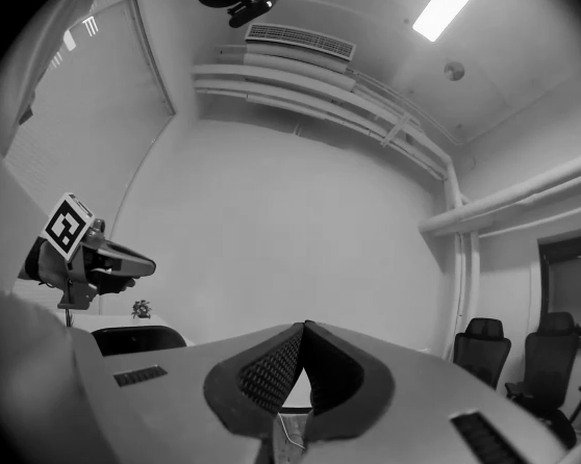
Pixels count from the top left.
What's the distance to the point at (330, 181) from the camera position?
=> Around 1.46 m.
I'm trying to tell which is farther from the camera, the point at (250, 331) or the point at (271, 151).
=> The point at (271, 151).
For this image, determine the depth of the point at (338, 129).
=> Around 1.68 m.
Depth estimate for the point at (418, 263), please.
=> Around 1.36 m.
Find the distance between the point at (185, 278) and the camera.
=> Around 1.09 m.
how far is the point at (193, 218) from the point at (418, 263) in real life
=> Around 2.24 m.
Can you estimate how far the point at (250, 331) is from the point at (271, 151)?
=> Around 1.59 m.
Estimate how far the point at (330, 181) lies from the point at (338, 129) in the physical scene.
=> Around 0.81 m.
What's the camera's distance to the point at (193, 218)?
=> Around 1.22 m.
